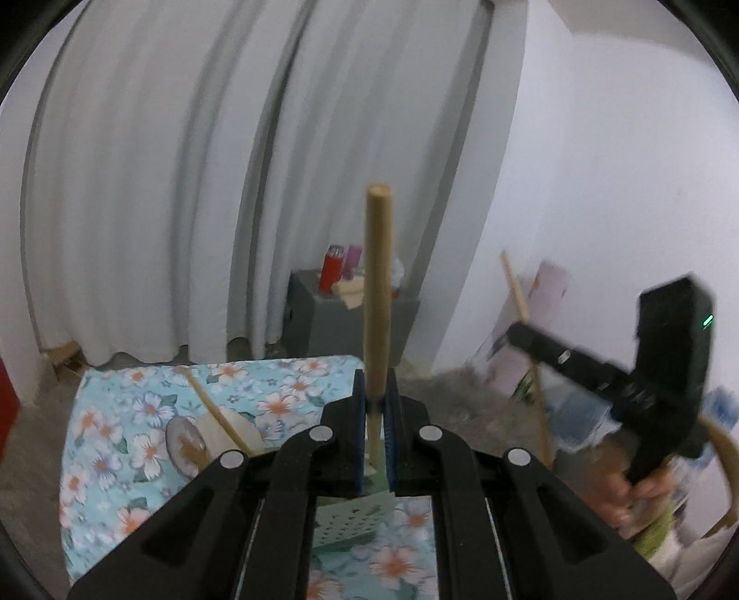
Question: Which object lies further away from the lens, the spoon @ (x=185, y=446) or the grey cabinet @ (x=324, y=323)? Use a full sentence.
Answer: Out of the spoon @ (x=185, y=446) and the grey cabinet @ (x=324, y=323), the one further from the camera is the grey cabinet.

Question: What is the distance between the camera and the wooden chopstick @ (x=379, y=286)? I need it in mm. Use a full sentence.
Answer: The z-distance from the camera to the wooden chopstick @ (x=379, y=286) is 82 mm.

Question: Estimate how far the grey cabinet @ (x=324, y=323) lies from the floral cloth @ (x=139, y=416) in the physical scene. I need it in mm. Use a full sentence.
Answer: Measured point to point, the floral cloth @ (x=139, y=416) and the grey cabinet @ (x=324, y=323) are 868 mm apart.

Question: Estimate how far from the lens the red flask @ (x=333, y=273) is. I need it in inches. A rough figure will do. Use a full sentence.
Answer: Relative to the camera, the red flask @ (x=333, y=273) sits at a depth of 46 in.

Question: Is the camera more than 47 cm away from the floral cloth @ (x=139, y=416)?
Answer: no

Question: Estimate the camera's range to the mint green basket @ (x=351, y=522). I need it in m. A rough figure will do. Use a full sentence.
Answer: Measured from the camera, the mint green basket @ (x=351, y=522) is 0.20 m away.

